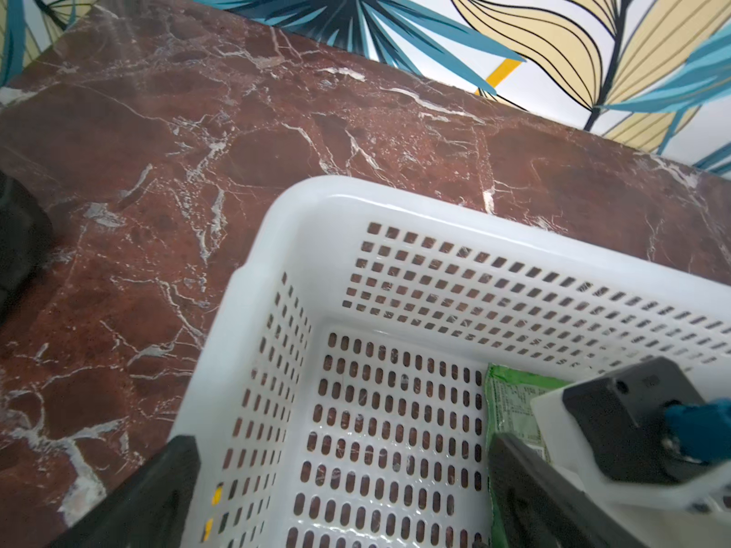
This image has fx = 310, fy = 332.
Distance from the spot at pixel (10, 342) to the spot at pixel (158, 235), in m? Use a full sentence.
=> Taking depth into account, the spot at pixel (158, 235) and the spot at pixel (10, 342) are 0.107 m apart.
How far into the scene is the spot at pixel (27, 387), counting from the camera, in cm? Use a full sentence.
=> The spot at pixel (27, 387) lies at roughly 17.2 cm from the camera.
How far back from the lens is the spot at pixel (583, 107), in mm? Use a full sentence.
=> Seen from the camera, the spot at pixel (583, 107) lies at a depth of 430 mm.
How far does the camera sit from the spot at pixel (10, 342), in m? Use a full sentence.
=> Along the camera's viewing axis, the spot at pixel (10, 342) is 0.178 m out.
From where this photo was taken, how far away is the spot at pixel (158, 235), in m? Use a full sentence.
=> The distance from the camera to the spot at pixel (158, 235) is 0.229 m.
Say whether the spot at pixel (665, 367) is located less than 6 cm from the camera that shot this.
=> No.
